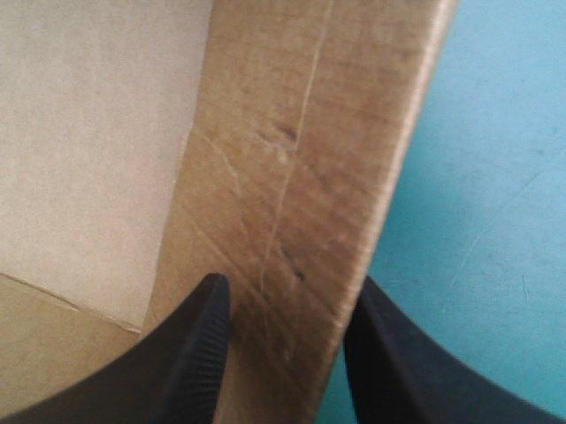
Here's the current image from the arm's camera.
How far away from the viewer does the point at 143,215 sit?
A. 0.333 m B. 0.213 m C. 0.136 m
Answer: B
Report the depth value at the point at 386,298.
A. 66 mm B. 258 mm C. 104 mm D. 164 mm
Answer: C
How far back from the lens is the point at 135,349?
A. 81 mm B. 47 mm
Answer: A
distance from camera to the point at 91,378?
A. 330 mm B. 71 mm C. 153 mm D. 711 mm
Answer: B
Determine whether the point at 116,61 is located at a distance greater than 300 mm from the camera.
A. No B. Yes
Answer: A
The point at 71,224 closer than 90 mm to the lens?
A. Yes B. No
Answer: B
